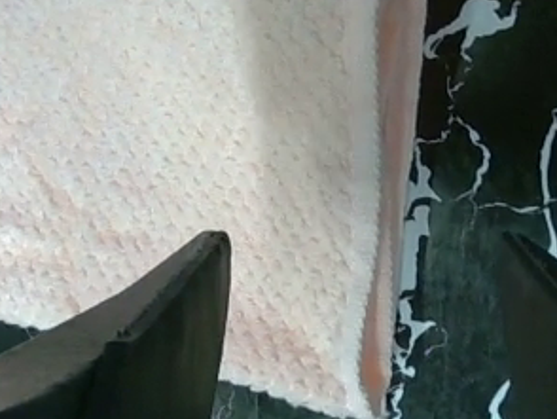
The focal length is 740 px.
Between pixel (84,200) and pixel (169,302), which is at greater depth?

pixel (84,200)

Which is further off, pixel (520,270) or pixel (383,23)?

pixel (383,23)

Distance of pixel (377,230) from the lens?

17.1cm

Seen from the camera, which is farther off, pixel (88,150) or pixel (201,287)?

pixel (88,150)

So how far is pixel (88,150) from pixel (383,23)?

9.4cm

Distance between pixel (520,270) and pixel (84,200) please

13.0cm

